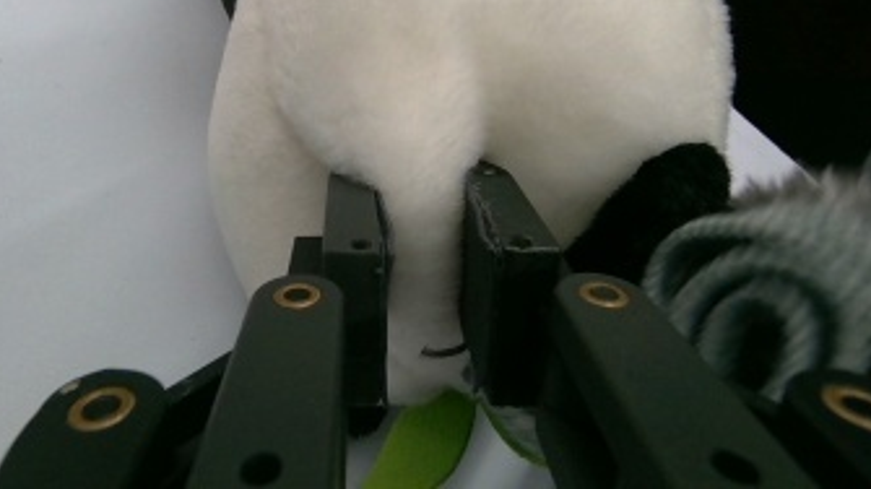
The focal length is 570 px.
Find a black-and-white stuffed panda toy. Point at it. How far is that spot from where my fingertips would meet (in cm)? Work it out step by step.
Where the fingertips would meet: at (414, 214), depth ≈ 11.4 cm
Black-and-white stuffed panda toy: at (466, 61), depth ≈ 9.6 cm
Ahead = object depth − fingertip depth = 9.6 − 11.4 = -1.8 cm
Right of the fingertips ≈ 0.7 cm
Down from the fingertips ≈ -2.7 cm
Straight-line distance = √(ahead² + right² + down²) = √((-1.8)² + 0.7² + (-2.7)²) = 3.3 cm
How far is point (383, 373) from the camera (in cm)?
8.1
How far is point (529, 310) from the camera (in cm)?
7.7
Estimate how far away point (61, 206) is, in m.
0.16
